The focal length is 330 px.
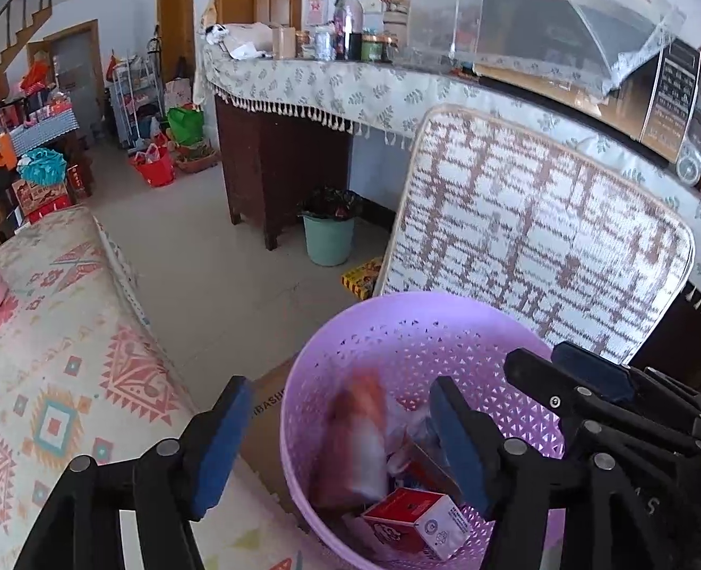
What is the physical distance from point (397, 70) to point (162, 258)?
1430 mm

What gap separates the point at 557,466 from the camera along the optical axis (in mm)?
65

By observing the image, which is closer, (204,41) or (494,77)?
(494,77)

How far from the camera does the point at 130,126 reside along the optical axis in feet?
8.89

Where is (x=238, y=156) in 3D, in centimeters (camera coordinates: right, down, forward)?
(-50.1, -58.5, 133.5)

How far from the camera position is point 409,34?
0.72 m

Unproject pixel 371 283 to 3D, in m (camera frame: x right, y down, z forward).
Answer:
(0.085, -0.004, 1.321)

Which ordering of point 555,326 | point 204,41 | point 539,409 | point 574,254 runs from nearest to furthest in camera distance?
point 539,409, point 574,254, point 555,326, point 204,41

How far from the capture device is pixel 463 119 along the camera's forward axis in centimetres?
37.6

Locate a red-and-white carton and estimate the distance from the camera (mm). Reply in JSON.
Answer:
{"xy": [416, 522], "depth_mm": 202}

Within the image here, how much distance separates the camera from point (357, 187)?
1.72m

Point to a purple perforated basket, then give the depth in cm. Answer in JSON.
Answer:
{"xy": [398, 304], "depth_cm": 25.3}

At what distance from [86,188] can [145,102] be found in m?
1.39

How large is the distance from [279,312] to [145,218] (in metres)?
1.28

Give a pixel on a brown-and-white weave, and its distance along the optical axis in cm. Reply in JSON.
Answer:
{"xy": [530, 240], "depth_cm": 36.2}

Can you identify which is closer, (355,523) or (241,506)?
(241,506)

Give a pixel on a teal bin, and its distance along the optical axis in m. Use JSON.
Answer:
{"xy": [328, 238], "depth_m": 1.370}

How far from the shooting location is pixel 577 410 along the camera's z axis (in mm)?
98

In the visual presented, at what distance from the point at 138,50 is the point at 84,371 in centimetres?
396.2

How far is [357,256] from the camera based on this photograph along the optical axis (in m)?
1.55

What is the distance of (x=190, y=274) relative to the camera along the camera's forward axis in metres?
1.42
